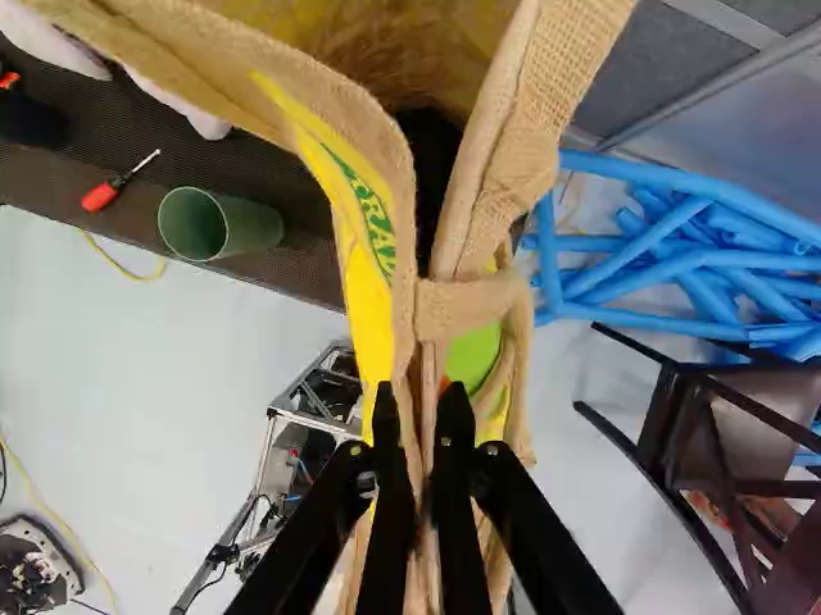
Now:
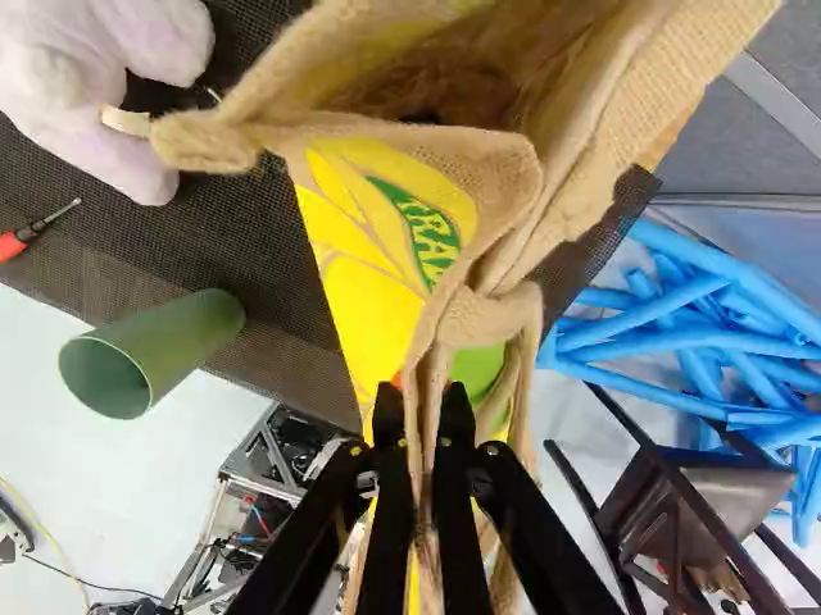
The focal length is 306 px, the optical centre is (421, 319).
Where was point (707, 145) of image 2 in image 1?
[635, 55]
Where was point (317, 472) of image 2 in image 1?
[353, 423]
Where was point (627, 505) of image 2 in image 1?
[663, 430]
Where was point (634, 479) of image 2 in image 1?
[661, 403]
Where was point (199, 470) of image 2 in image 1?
[241, 477]
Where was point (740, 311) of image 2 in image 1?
[731, 231]
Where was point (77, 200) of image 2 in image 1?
[157, 151]
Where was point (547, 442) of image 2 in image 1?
[576, 404]
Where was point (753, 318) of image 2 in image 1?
[746, 235]
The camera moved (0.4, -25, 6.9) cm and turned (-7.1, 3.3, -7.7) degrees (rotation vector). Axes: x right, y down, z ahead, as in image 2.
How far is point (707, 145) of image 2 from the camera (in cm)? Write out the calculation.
Same point in image 1: (635, 55)
Lens distortion: too large to triangulate
Depth ≈ 46.8 cm
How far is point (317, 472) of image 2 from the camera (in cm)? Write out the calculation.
Same point in image 1: (353, 423)
Lens distortion: small
Corrected for the turn = (353, 423) rotated by (7.1, -3.3, 7.7) degrees = (326, 373)
Shift in y = 373 - 472 = -99 px
Pixels from centre = 373 - 319 = 54 px
Depth = (focal length * move down - pixels from centre * move ahead) / shift = (306 * (-25) - 54 * 6.9) / (-99) = (-7650 - 372.6) / (-99) = -8022.6 / (-99) = 81.0 cm
